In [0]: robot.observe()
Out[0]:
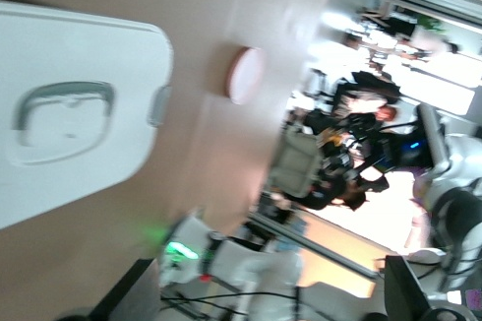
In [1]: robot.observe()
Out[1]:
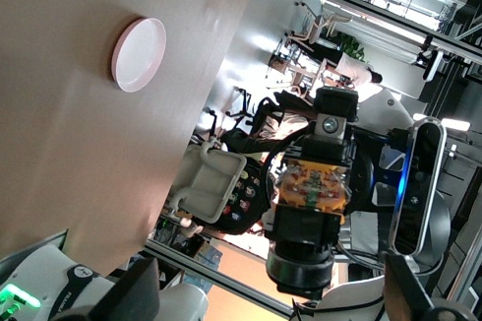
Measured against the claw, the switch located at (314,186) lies right.
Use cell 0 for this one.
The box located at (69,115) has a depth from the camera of 42.7 cm.
